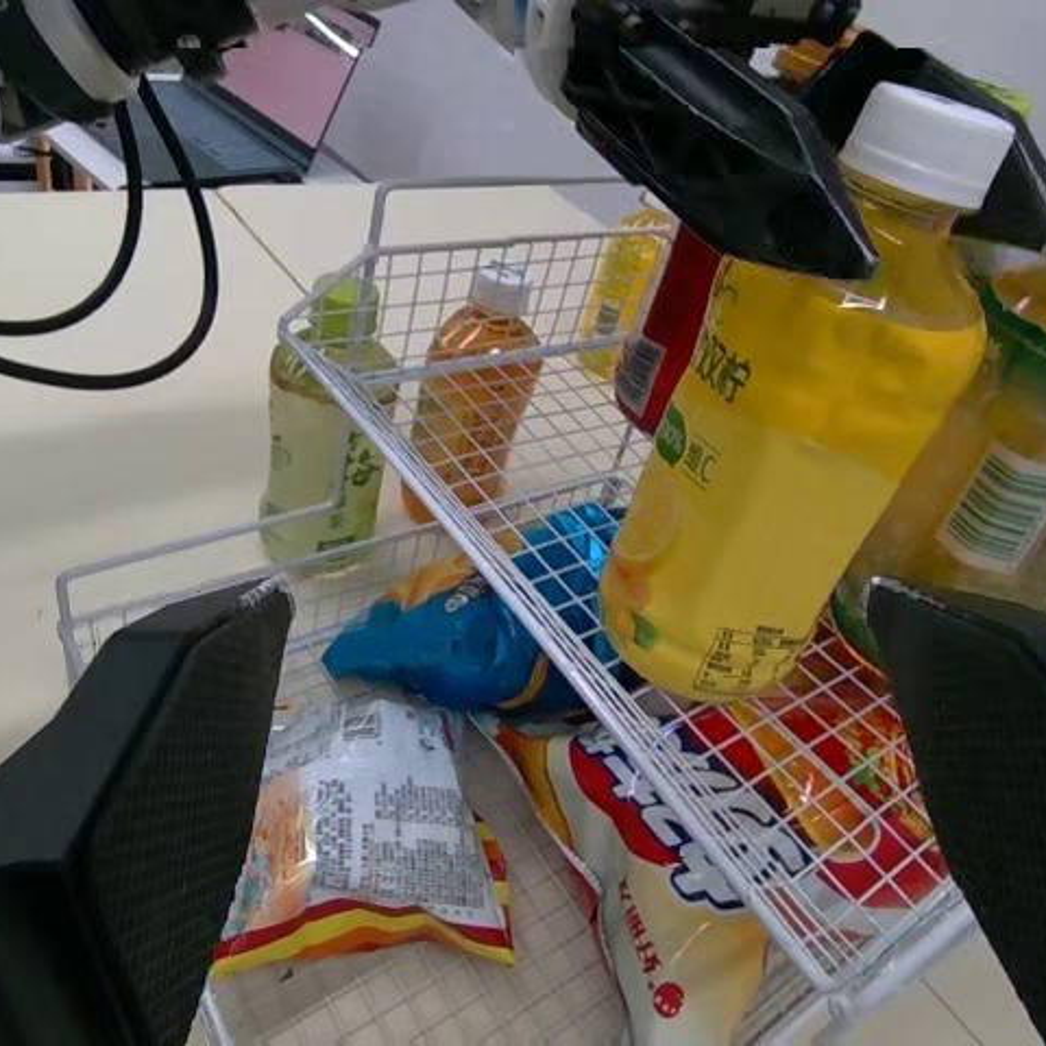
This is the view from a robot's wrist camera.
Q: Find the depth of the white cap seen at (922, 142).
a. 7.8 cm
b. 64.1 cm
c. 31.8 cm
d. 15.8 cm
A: d. 15.8 cm
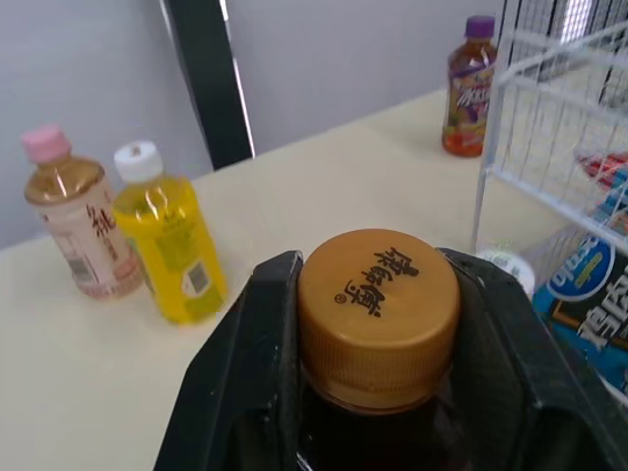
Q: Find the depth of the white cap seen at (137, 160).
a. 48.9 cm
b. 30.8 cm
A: b. 30.8 cm
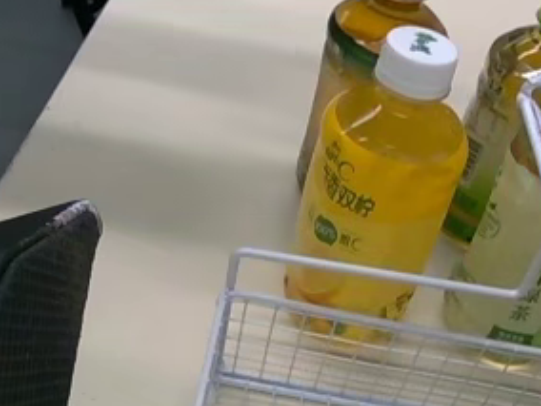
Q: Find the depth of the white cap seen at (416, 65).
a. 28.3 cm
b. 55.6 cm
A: a. 28.3 cm
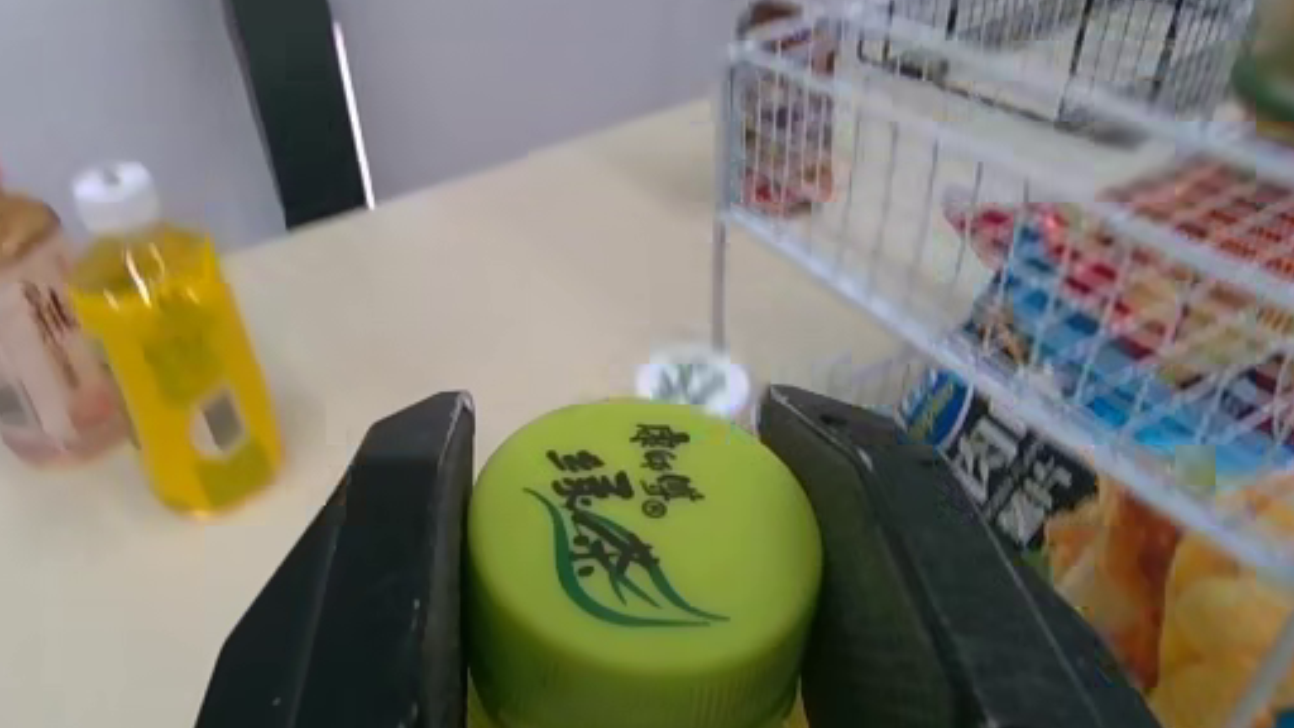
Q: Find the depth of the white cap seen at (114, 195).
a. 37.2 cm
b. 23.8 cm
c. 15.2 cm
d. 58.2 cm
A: a. 37.2 cm
